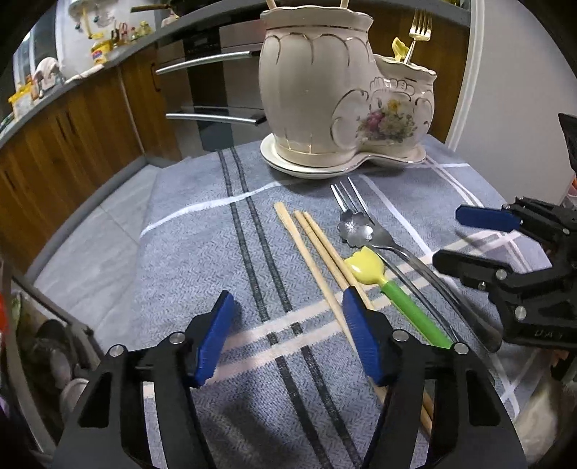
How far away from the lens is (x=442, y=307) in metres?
0.118

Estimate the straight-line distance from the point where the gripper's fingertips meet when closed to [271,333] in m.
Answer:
0.026

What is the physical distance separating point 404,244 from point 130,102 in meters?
1.438

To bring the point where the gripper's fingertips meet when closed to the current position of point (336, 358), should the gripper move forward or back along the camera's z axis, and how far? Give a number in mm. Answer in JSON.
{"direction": "back", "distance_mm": 26}

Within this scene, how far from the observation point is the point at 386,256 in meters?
0.146

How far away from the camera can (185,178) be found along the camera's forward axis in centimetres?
20.7

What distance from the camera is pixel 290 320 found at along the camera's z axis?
119mm

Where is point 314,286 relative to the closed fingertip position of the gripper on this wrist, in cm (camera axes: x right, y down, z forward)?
(1.6, -0.5, 0.2)

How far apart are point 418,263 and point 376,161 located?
0.115 metres

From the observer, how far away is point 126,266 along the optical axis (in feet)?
2.396

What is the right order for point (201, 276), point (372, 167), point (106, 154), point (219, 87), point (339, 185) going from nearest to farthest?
point (201, 276)
point (339, 185)
point (372, 167)
point (219, 87)
point (106, 154)

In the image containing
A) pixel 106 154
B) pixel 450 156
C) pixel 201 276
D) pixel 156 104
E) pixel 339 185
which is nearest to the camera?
pixel 201 276

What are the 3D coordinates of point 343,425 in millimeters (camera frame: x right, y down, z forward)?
(27, 93, 79)

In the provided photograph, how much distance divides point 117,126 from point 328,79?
1.392 meters

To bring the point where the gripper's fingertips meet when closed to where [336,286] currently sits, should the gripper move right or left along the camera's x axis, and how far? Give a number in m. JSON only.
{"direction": "right", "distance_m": 0.030}

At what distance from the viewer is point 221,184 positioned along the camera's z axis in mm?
196

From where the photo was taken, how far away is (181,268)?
0.140m

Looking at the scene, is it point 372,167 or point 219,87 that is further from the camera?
point 219,87

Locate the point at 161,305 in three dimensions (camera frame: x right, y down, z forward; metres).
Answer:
(-0.081, 0.043, 0.121)

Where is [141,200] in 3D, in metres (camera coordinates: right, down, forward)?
(-0.788, -0.203, 0.988)

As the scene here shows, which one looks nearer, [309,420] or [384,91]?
[309,420]

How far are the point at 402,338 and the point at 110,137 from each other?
1.478 metres

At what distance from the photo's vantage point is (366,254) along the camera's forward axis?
144mm

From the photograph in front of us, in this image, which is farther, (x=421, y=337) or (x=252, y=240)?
(x=252, y=240)

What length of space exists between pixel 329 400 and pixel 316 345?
32 mm

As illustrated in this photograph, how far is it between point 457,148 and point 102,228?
4.657 ft

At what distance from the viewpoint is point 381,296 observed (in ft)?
0.416
